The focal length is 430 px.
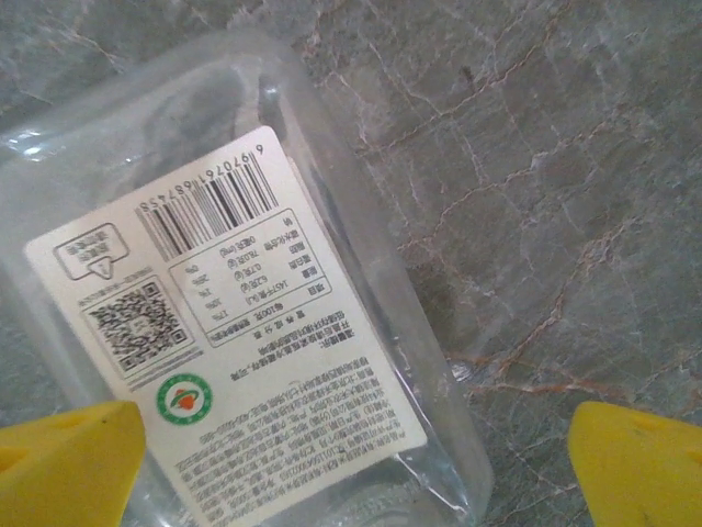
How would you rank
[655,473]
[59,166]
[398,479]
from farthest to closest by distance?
[398,479]
[59,166]
[655,473]

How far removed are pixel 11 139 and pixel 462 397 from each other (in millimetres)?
179

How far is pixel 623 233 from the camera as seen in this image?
6.28 inches

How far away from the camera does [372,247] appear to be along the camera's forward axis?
152mm

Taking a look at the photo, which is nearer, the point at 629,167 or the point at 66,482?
the point at 66,482

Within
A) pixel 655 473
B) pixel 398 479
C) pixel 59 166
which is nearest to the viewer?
pixel 655 473

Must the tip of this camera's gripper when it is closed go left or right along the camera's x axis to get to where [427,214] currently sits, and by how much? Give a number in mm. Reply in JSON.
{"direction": "right", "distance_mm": 25}

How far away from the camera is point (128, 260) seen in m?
0.146

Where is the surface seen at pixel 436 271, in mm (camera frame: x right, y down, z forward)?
(29, 4, 155)

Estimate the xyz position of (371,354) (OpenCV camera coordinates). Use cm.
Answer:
(0.6, 3.4, 15.6)

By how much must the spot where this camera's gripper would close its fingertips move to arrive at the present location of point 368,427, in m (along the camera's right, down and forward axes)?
(0.004, 0.027, 0.065)

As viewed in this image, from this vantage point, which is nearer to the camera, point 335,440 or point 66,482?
point 66,482

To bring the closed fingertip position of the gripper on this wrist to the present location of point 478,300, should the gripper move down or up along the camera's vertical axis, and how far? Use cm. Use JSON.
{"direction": "up", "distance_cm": 2.0}

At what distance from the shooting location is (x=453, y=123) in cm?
15.0

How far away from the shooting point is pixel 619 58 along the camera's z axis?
0.499 feet

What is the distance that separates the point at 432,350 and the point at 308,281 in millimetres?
52

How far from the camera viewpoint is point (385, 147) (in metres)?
0.149

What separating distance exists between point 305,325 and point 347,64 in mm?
91

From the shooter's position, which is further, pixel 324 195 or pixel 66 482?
pixel 324 195

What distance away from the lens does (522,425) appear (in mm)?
165

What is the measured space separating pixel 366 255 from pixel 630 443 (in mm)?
95

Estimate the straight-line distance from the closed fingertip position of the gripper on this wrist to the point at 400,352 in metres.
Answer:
0.066

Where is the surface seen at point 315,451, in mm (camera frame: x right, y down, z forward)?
(-15, 71, 158)

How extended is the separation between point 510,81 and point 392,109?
4.3 cm

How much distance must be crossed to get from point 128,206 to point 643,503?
15.6 cm

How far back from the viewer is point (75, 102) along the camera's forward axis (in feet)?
0.457

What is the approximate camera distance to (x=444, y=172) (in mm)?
152
